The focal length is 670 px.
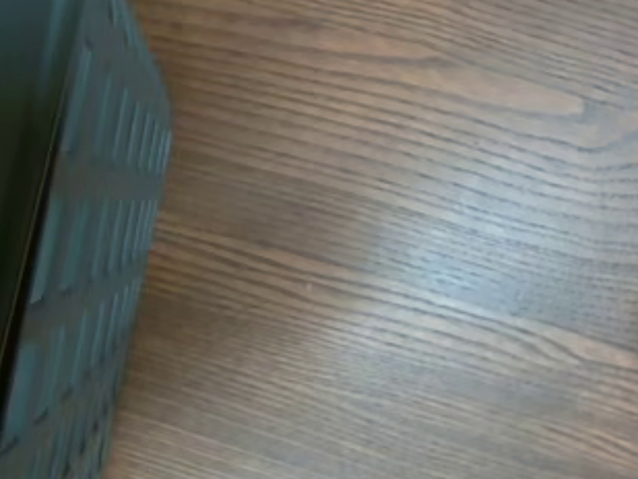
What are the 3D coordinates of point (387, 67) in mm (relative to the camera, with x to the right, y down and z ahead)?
(36, -92, 368)

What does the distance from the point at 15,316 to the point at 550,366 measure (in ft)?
1.070

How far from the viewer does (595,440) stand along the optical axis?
373 millimetres

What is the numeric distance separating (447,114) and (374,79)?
4.3 centimetres

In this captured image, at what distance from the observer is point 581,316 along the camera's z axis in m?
0.371

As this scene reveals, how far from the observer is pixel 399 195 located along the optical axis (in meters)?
0.370

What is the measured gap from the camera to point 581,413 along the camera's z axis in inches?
14.67

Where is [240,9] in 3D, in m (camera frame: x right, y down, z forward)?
(-0.042, -0.122, 0.368)

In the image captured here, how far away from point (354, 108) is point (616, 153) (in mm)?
145

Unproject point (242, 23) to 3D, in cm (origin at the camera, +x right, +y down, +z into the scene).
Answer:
(-4.1, -11.5, 36.8)

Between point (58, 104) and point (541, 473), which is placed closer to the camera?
point (58, 104)

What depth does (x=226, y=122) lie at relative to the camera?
369 mm

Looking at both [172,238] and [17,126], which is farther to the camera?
[172,238]

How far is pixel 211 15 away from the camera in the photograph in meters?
0.368

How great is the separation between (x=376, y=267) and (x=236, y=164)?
0.312 feet

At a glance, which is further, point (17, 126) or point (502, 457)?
point (502, 457)

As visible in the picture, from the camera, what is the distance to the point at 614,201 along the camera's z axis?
0.369 meters

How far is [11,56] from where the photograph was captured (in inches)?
3.89

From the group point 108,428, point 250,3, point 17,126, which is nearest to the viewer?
point 17,126

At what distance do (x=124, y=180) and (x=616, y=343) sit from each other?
28.4cm

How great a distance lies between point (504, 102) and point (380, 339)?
0.477ft

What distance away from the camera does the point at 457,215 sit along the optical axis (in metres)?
0.370

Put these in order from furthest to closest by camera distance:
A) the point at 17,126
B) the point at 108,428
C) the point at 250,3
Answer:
the point at 250,3
the point at 108,428
the point at 17,126
